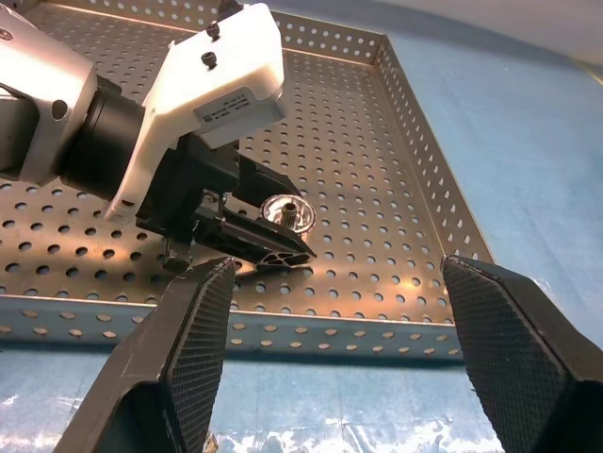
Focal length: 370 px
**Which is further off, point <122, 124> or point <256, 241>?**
point <256, 241>

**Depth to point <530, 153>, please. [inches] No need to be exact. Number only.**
16

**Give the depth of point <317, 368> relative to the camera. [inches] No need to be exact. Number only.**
8

